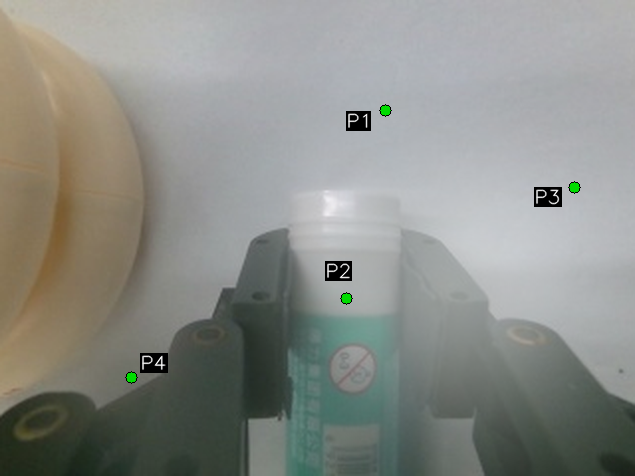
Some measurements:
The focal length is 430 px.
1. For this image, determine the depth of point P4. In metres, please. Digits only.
0.117
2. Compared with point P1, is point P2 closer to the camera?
yes
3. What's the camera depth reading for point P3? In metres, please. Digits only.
0.106
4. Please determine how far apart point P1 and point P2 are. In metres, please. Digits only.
0.057
